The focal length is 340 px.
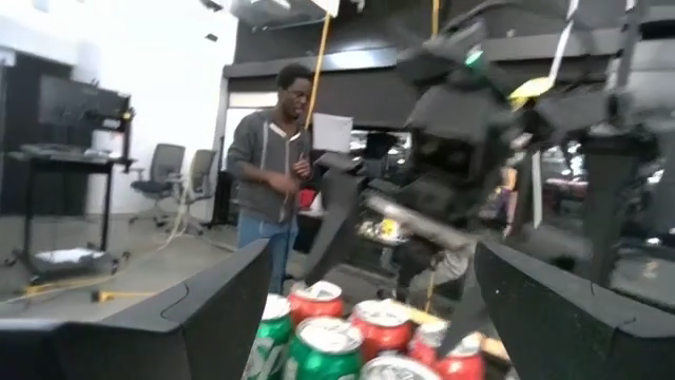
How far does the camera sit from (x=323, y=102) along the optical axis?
3481 millimetres

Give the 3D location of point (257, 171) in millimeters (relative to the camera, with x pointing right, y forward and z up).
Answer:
(-377, 1559, 100)

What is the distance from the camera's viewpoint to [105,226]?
9.237 ft

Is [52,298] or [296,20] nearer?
[52,298]

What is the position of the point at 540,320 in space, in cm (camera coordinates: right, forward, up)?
(4.5, 7.6, -2.8)

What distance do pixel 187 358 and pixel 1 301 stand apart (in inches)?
108.35

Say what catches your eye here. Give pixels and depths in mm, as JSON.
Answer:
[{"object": "person", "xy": [275, 168], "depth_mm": 1576}]

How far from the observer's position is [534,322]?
7.8 cm

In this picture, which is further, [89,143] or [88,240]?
[88,240]

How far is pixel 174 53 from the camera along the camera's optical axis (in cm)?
390.6

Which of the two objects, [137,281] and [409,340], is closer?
[409,340]

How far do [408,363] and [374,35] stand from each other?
3.338 metres

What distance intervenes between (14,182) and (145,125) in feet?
4.324

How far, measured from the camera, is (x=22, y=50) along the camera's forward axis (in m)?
3.155

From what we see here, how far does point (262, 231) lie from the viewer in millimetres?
1689

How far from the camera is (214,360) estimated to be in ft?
0.232

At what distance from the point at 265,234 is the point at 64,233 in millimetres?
2385

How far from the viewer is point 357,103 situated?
3276 millimetres
